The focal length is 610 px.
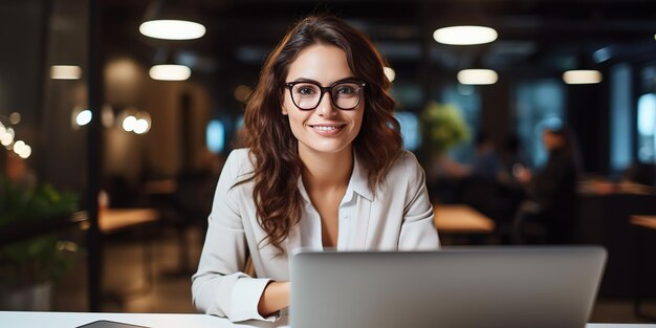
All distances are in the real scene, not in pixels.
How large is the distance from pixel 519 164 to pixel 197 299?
437 centimetres

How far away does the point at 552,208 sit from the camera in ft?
18.1

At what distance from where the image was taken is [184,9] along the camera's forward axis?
459 centimetres

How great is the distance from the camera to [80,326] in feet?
4.82

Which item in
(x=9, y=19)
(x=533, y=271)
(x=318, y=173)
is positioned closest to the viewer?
(x=533, y=271)

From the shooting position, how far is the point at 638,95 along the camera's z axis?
17.6ft

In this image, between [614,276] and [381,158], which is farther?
[614,276]

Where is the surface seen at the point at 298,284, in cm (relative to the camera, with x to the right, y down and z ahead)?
(-5, 20, 102)

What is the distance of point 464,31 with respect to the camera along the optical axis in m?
5.26

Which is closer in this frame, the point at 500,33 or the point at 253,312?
the point at 253,312

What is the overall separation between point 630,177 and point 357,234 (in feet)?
14.4

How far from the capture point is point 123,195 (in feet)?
18.2

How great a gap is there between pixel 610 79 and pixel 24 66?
4.62 metres

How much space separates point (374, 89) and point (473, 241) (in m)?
3.81

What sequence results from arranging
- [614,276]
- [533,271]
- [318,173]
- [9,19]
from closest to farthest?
[533,271] < [318,173] < [9,19] < [614,276]

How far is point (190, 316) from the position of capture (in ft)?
5.25

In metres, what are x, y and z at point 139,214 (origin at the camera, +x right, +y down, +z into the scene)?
(-1.73, 0.46, 5.62)

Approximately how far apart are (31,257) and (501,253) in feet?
10.1

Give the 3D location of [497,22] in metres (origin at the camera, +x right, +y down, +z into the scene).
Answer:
(1.52, -1.27, 5.49)

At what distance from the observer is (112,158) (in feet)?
17.9

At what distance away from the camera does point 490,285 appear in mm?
1025

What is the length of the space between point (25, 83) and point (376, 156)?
2395mm
